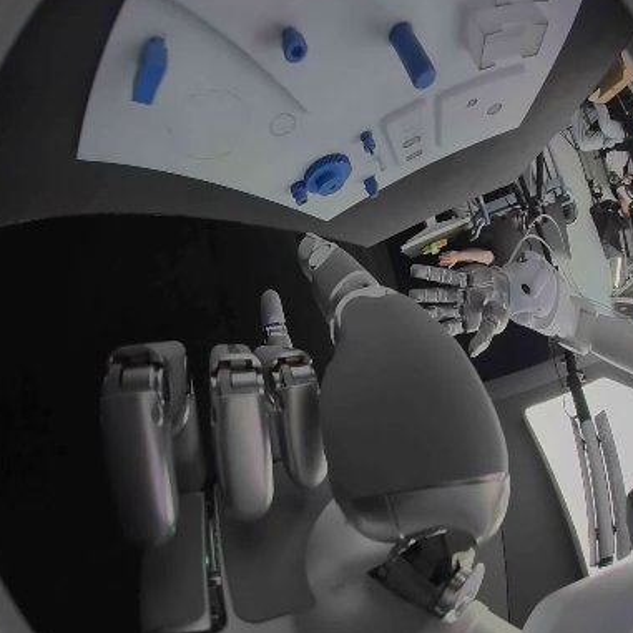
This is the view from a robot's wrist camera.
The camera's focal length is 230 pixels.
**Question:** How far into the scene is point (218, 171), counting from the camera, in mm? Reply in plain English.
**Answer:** The depth is 185 millimeters.

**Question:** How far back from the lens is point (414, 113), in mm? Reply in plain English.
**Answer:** That's 185 millimeters.

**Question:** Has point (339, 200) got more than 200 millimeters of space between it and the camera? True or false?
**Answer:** True

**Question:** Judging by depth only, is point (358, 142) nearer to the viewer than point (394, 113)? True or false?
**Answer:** False

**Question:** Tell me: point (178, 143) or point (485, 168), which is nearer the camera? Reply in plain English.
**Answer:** Point (178, 143) is closest.

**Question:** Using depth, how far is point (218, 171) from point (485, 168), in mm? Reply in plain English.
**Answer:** About 551 millimeters, straight-line.

